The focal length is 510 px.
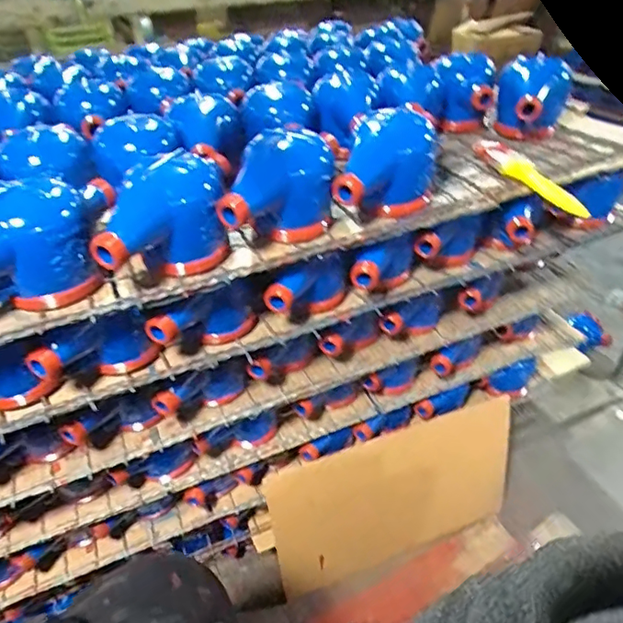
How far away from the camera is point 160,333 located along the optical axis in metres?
0.455

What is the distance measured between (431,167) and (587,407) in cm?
81.5

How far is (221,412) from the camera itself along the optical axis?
1.887 feet

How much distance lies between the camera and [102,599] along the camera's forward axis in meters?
0.317

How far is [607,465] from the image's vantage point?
94.8 centimetres

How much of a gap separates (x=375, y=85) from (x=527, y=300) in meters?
0.352

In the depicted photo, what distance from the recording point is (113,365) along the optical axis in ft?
1.559

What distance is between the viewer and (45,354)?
1.364ft

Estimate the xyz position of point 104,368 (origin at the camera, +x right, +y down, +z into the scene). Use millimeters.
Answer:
(-193, 54, 476)

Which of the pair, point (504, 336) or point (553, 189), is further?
point (504, 336)

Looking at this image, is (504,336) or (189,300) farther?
(504,336)

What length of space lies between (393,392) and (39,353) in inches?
18.31

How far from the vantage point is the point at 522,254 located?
62.8 centimetres

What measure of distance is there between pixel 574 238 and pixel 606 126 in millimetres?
185

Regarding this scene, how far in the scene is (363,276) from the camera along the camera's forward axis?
0.499 m

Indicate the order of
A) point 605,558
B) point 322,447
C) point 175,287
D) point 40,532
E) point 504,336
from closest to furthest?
1. point 605,558
2. point 175,287
3. point 40,532
4. point 322,447
5. point 504,336

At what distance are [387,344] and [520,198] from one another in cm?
23.1

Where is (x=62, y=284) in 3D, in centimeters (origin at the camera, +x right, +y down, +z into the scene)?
(-20.0, -2.2, 41.0)

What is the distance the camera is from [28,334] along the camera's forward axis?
1.268 feet

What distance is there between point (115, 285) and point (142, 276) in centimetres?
2.5

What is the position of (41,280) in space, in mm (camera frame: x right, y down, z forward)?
(-212, -24, 402)

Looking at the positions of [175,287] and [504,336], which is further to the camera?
[504,336]

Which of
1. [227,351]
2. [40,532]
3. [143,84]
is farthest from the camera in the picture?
[143,84]
